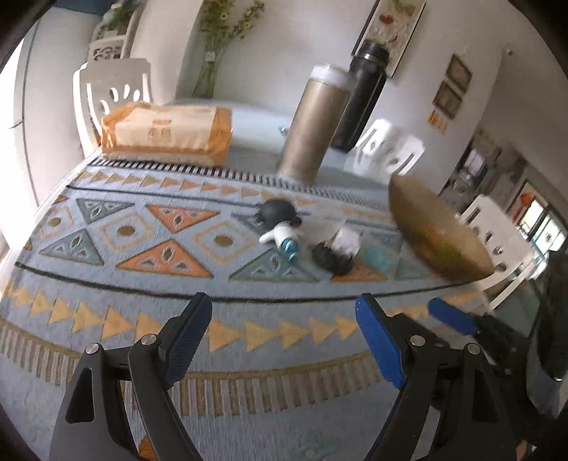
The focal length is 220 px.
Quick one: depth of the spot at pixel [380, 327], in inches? 3.2 inches
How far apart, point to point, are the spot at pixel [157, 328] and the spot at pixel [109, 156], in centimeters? 26.3 centimeters
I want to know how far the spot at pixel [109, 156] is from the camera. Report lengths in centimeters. 22.6 centimeters
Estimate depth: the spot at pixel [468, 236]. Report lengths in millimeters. 351 millimeters
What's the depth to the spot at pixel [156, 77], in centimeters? 55.2 centimeters
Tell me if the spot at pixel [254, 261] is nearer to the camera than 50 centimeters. Yes
